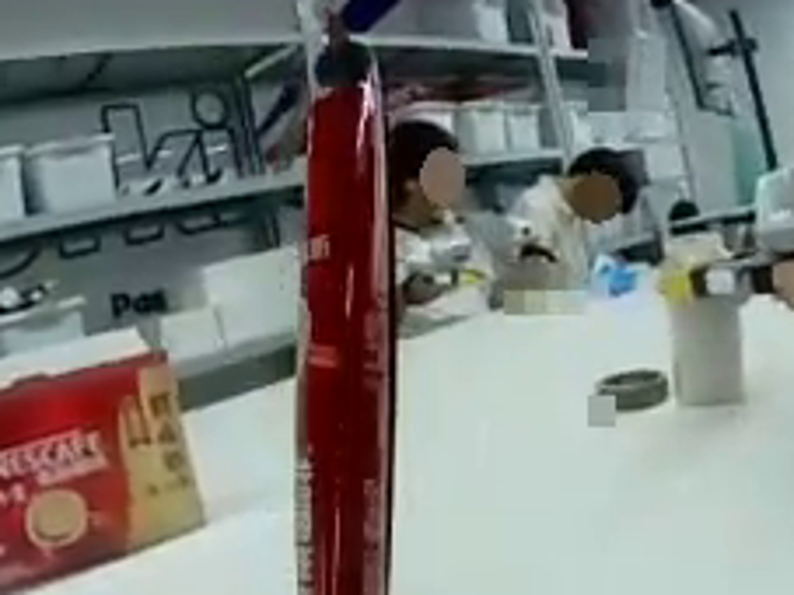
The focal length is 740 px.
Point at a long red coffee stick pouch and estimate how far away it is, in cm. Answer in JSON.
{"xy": [348, 215], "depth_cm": 10.9}
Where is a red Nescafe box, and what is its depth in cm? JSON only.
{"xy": [47, 477], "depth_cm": 57.3}
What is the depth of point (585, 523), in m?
0.49
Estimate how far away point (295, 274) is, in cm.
274.4
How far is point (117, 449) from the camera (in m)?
0.60
